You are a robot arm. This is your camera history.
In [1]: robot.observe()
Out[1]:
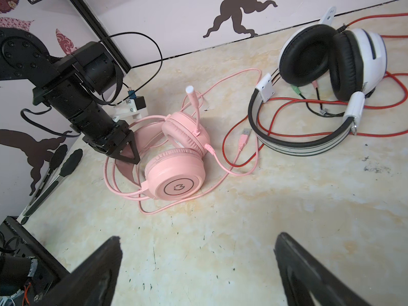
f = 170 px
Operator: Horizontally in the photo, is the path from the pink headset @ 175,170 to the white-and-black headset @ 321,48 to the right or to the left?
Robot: right
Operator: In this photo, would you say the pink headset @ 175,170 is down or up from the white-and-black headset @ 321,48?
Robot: down
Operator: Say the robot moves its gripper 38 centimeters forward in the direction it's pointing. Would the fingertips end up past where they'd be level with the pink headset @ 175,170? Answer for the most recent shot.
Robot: yes
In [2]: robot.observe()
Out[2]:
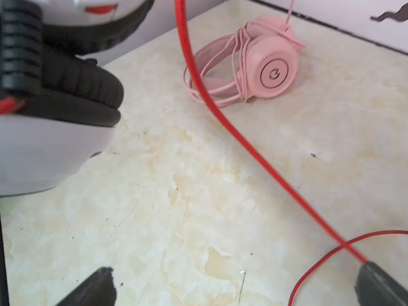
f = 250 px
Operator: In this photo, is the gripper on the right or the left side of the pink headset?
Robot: left
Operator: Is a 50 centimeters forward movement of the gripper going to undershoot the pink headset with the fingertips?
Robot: no
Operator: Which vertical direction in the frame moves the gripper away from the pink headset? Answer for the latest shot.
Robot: down
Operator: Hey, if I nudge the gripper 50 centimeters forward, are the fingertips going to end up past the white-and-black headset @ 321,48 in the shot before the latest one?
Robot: yes
